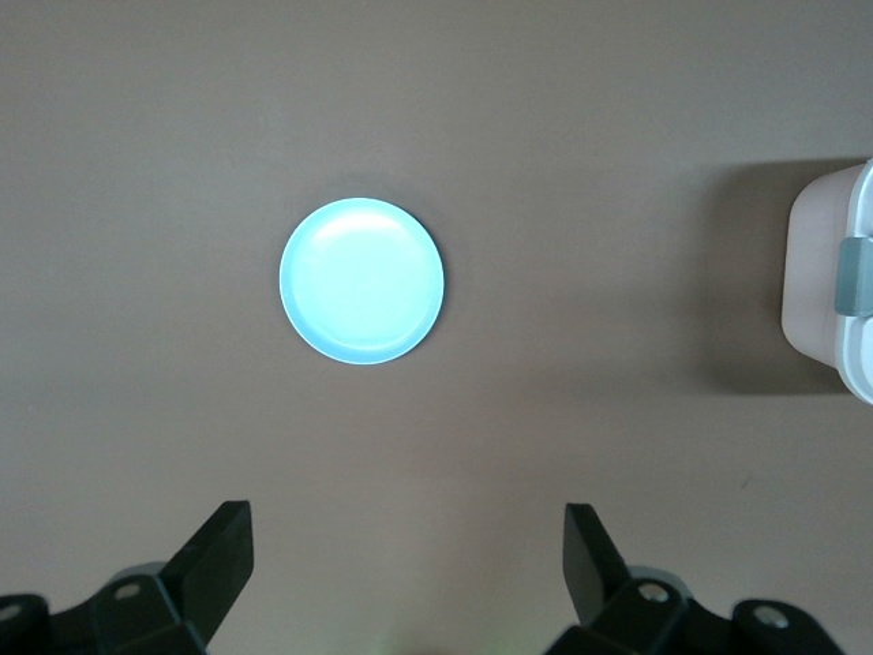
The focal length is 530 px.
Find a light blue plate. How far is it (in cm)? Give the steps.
Pixel: (362, 283)
Edge pixels: (362, 198), (362, 363)
Apparent size = 363 - 198 = 165 px
True size ≈ 18.4 cm
Depth = focal length * true size / apparent size = 530 * 18.4 / 165 = 59.1 cm
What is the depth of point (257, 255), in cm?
60.5
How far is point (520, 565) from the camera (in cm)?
65.9
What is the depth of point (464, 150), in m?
0.572
